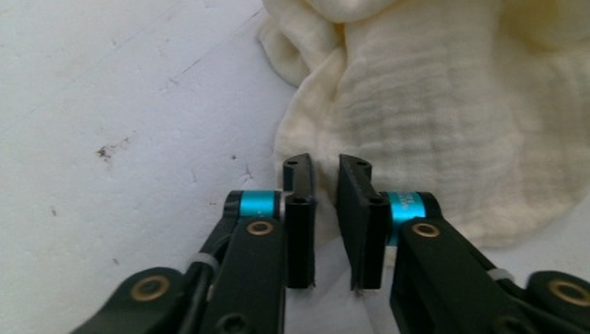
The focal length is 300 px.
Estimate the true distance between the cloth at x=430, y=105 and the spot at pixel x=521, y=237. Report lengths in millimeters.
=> 60
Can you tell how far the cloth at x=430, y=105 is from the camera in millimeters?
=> 86
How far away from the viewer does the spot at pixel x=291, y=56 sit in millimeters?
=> 136
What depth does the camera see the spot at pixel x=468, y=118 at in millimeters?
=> 89
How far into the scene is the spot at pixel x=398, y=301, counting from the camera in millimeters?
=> 68
